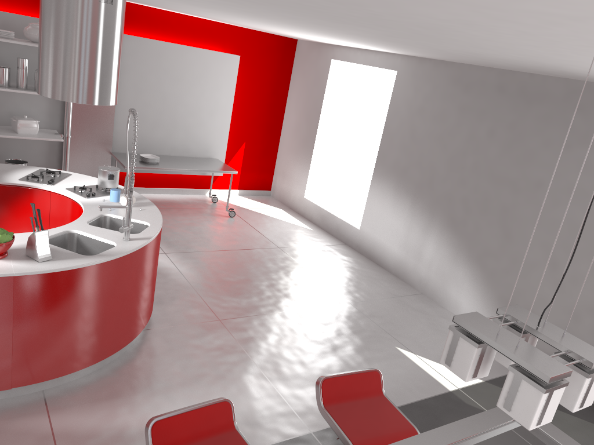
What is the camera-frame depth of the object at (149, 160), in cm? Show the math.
Opposite edges: (139, 160), (159, 160)
Physical span parallel to the image plane ≈ 26.0 cm
Apparent span = 159 - 139 = 20 px
Focal length ≈ 510 px
Depth = focal length * physical span / apparent span = 510 * 26.0 / 20 = 663.0 cm
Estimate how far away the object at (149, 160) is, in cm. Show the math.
Opposite edges: (140, 160), (159, 160)
Physical span parallel to the image plane ≈ 25.8 cm
Apparent span = 159 - 140 = 19 px
Depth = focal length * physical span / apparent span = 510 * 25.8 / 19 = 692.5 cm
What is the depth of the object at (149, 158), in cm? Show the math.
Opposite edges: (140, 158), (159, 158)
Physical span parallel to the image plane ≈ 26.1 cm
Apparent span = 159 - 140 = 19 px
Depth = focal length * physical span / apparent span = 510 * 26.1 / 19 = 700.6 cm
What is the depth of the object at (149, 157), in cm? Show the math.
Opposite edges: (139, 156), (159, 157)
Physical span parallel to the image plane ≈ 25.9 cm
Apparent span = sqrt((159 - 139)^2 + (157 - 156)^2) = 20 px
Depth = focal length * physical span / apparent span = 510 * 25.9 / 20 = 660.5 cm
